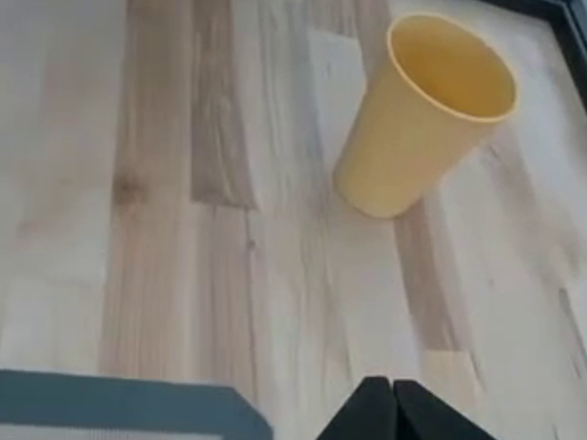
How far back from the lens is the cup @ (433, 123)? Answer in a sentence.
In camera coordinates, the cup @ (433, 123) has a depth of 33.5 cm.
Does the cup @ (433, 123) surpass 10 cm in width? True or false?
false
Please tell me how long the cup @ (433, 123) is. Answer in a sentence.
The longest side of the cup @ (433, 123) is approximately 11.9 cm.
